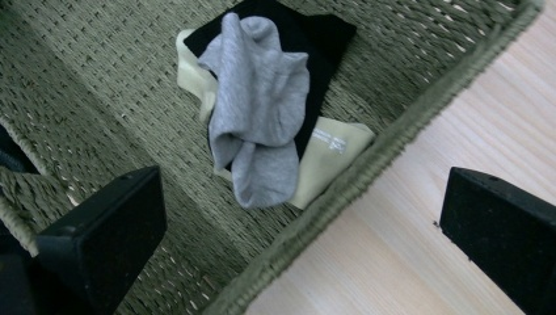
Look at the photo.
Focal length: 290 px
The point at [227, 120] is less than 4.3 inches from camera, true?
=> Nope.
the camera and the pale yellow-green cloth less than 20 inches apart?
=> Yep.
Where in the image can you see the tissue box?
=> I don't see a tissue box.
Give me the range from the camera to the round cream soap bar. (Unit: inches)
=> I don't see a round cream soap bar.
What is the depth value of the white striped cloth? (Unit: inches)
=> This image doesn't seem to have a white striped cloth in it.
